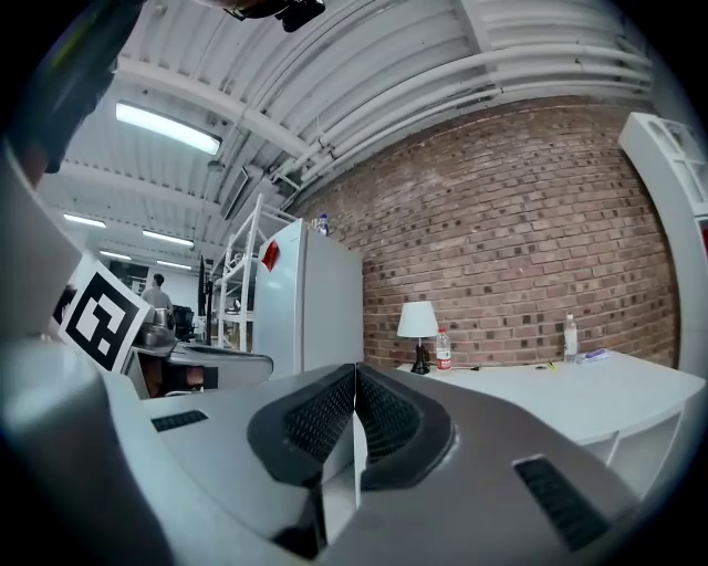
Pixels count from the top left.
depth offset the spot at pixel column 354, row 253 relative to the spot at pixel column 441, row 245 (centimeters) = 21.8
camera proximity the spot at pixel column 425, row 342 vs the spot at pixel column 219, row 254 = spot at pixel column 425, row 342
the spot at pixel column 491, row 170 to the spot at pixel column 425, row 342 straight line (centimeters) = 113.3
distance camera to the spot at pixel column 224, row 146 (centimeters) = 132.5
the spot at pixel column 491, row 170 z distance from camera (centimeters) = 74.6
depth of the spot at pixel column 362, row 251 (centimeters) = 127.9
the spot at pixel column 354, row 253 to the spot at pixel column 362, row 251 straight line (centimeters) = 16.5
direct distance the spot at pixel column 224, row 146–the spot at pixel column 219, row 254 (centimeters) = 323.1
